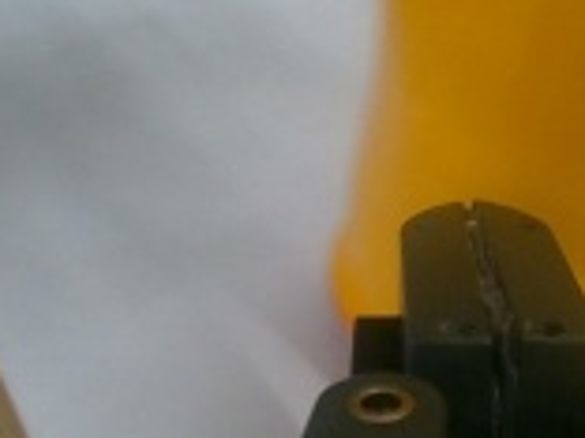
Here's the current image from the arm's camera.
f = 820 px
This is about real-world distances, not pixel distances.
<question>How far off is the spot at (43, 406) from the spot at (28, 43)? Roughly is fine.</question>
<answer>12 centimetres</answer>
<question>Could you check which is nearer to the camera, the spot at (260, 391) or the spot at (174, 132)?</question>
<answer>Pretty sure it's the spot at (260, 391).</answer>
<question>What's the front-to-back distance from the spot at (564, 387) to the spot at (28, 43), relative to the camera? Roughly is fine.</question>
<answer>17 centimetres behind.</answer>
